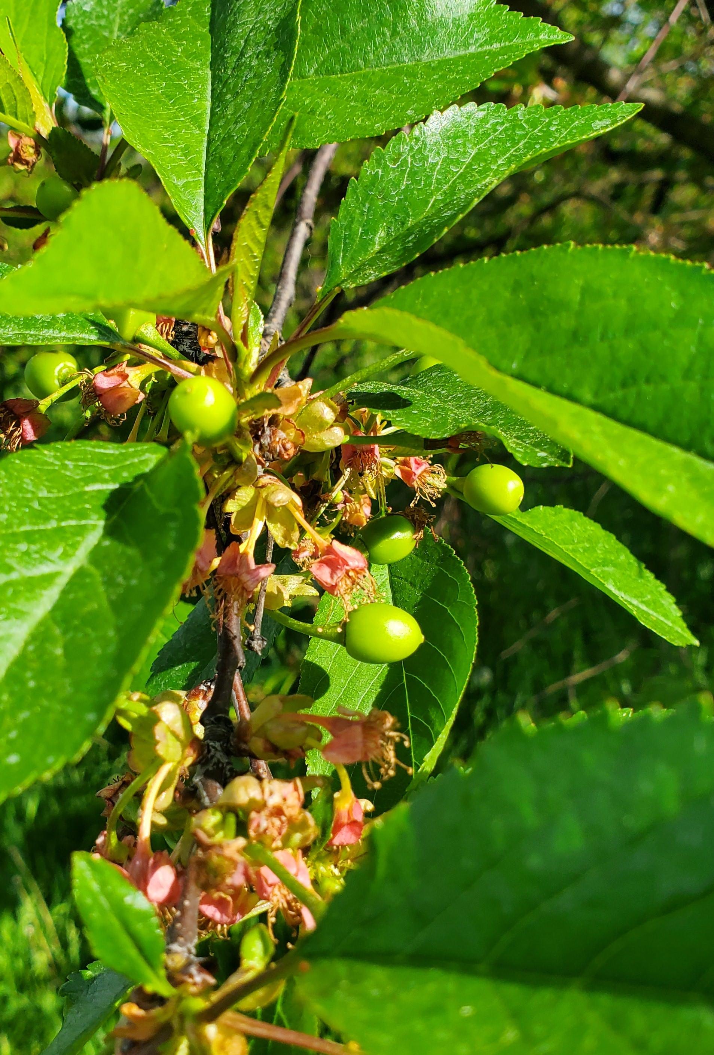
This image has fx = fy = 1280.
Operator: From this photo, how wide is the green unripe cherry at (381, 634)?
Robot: 0.3 inches
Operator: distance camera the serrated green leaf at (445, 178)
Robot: 8.0 inches
